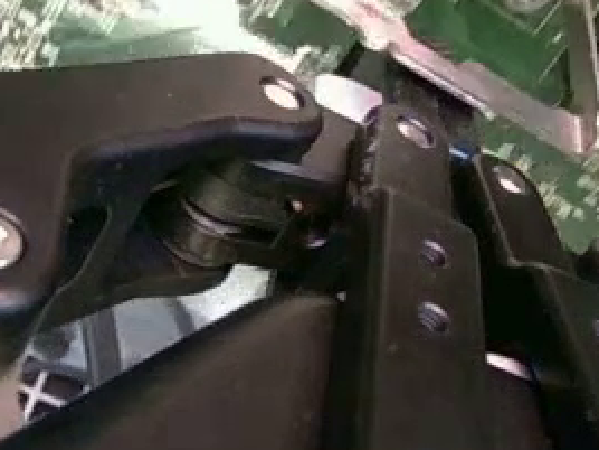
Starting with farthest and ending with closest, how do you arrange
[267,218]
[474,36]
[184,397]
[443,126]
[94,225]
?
[474,36] → [443,126] → [267,218] → [94,225] → [184,397]

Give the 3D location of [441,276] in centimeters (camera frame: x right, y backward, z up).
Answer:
(1.5, -9.4, -0.5)

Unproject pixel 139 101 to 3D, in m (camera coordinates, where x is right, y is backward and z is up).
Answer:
(-0.018, -0.101, 0.014)

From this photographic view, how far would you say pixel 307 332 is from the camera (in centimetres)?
8.7

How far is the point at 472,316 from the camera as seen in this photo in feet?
0.297

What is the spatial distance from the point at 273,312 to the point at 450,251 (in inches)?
0.89

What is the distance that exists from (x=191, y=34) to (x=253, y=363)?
0.133 m

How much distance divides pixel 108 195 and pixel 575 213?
6.03 inches

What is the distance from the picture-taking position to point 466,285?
95mm

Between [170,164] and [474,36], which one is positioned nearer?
[170,164]

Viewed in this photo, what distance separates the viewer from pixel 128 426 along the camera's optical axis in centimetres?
7.0

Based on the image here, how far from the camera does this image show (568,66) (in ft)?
0.654

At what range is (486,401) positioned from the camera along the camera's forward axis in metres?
0.080

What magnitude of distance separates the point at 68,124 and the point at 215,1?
0.112 m

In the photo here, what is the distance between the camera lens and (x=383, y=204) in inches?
4.04

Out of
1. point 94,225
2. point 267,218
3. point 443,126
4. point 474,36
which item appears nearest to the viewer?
point 94,225

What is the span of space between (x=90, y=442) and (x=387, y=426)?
0.022m

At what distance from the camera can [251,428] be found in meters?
0.075

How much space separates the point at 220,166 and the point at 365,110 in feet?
0.124

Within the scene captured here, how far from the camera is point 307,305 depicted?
9.1cm

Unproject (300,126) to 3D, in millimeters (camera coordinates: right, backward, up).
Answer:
(0, -119, 13)

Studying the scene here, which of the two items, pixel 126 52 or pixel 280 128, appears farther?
pixel 126 52

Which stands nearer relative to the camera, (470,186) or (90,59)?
(470,186)
